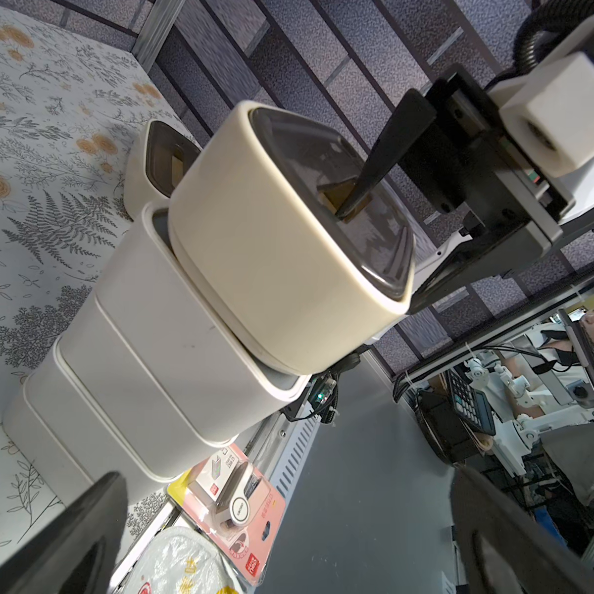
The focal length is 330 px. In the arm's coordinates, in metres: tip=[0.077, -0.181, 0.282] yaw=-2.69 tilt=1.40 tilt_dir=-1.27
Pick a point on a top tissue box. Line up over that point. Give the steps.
Top tissue box: pixel (267, 267)
Where the gripper would land: below the picture
Offset right in the picture ≈ -0.019 m
Offset up in the picture ≈ 0.070 m
Picture right, in the arm's axes = (cos(yaw), sin(yaw)) = (cos(-2.69), sin(-2.69)) = (-0.900, -0.436)
Picture up, in the arm's axes = (-sin(yaw), cos(yaw)) = (0.436, -0.900)
Move = offset right * picture right + offset up * picture up = -0.019 * (-0.900, -0.436) + 0.070 * (0.436, -0.900) = (0.048, -0.055) m
Target = tip + move = (0.077, -0.181) + (0.048, -0.055) = (0.125, -0.236) m
Length of the move = sqrt(0.048^2 + (-0.055)^2) = 0.073 m
Lined up before moving (within 0.02 m)? 0.073 >= 0.02, so no
